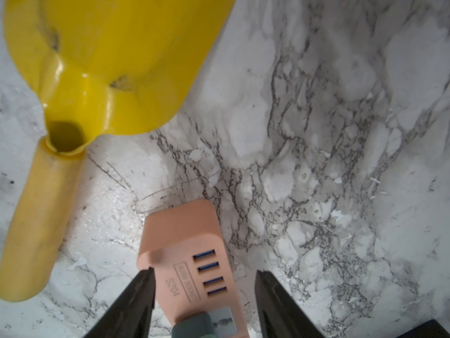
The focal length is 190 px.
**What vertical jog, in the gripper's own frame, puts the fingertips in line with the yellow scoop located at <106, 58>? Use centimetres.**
9.1 centimetres up

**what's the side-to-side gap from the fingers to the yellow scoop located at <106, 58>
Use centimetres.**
3.3 centimetres left

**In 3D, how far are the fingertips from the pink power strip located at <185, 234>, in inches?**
about 0.9 inches

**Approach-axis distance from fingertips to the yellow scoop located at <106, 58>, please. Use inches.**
about 0.5 inches

